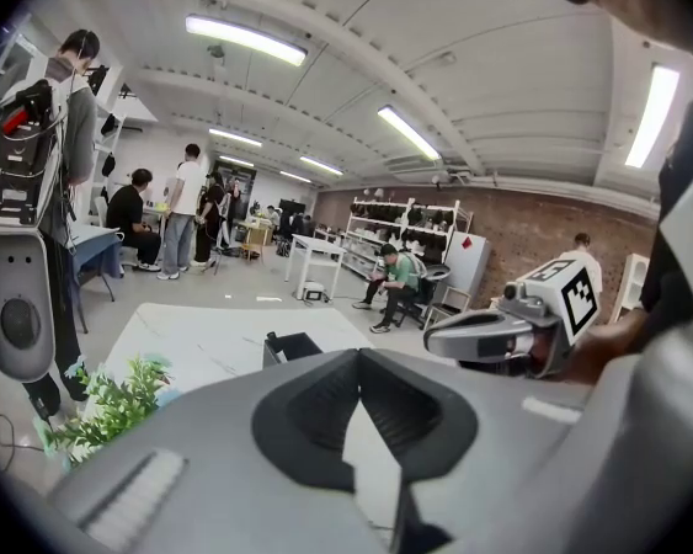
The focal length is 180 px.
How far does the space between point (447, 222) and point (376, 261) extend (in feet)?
5.94

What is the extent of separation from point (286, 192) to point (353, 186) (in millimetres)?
2007

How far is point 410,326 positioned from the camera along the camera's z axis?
2587mm

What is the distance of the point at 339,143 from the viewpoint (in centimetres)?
328.8

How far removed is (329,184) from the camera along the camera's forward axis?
5.02 metres

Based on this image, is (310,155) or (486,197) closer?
(486,197)

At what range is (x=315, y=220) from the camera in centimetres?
555.7

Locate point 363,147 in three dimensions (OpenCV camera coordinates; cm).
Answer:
(35.1, -271.7, 334.6)

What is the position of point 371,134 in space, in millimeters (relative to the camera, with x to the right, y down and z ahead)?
(448, -2632, 2865)

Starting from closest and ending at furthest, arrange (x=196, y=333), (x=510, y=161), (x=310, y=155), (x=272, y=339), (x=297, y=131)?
1. (x=272, y=339)
2. (x=196, y=333)
3. (x=510, y=161)
4. (x=297, y=131)
5. (x=310, y=155)

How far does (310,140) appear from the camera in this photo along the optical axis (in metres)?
3.68

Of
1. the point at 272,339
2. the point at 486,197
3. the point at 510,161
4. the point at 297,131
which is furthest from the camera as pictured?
the point at 297,131

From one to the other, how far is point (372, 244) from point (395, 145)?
2.19 m

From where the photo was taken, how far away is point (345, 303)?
111.78 inches

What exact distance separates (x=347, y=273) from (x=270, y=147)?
417.3 cm

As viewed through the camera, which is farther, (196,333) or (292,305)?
(292,305)

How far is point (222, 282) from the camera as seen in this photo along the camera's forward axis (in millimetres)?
2332

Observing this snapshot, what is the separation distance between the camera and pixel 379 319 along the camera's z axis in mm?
2590

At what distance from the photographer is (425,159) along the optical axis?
10.021 feet

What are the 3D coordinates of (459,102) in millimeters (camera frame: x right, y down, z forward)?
(1327, -2017, 1417)

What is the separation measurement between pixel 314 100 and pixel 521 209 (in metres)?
3.77

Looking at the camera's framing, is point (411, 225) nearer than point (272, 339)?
No

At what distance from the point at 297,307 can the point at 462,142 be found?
334.6 centimetres
